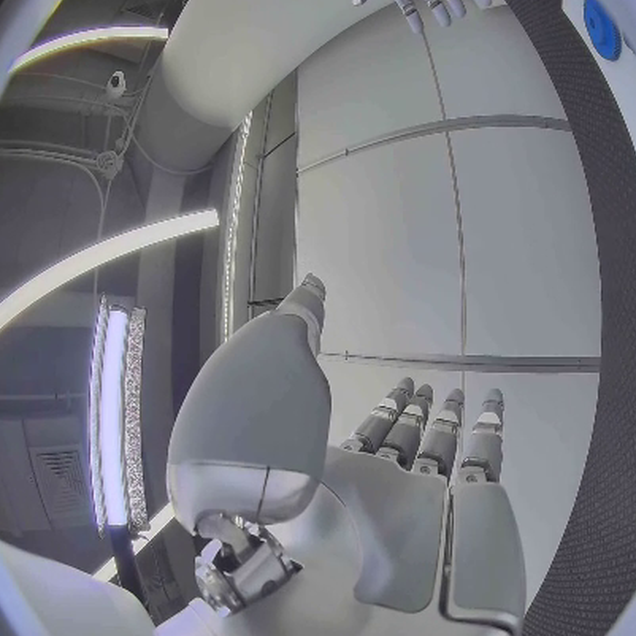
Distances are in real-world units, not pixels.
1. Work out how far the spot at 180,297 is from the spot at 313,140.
138.4 centimeters
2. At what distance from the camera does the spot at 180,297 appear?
157.7 centimeters
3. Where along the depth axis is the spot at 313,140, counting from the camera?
95.8 centimeters
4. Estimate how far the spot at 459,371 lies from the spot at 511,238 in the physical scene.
41.6 centimeters
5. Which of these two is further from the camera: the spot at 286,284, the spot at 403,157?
The spot at 286,284
